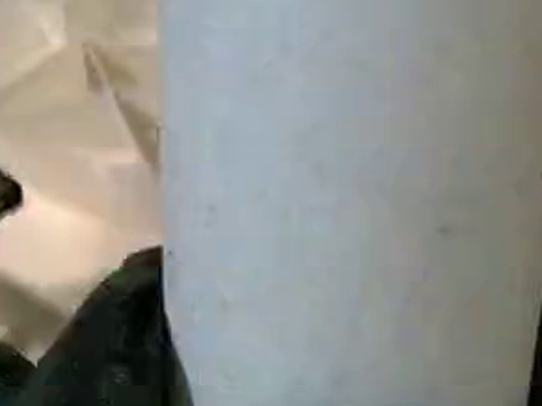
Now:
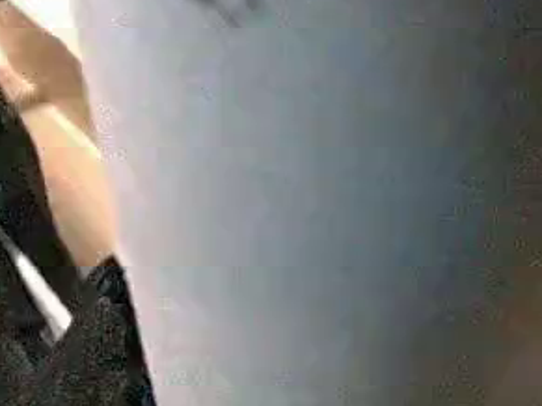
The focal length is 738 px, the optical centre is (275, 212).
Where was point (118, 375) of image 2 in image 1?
on the gripper
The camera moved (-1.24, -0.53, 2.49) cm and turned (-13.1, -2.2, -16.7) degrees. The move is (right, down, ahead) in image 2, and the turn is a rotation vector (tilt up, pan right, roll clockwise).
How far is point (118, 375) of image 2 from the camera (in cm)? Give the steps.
Match in image 1: it moves with the camera, so can't triangulate
Depth ≈ 8.2 cm
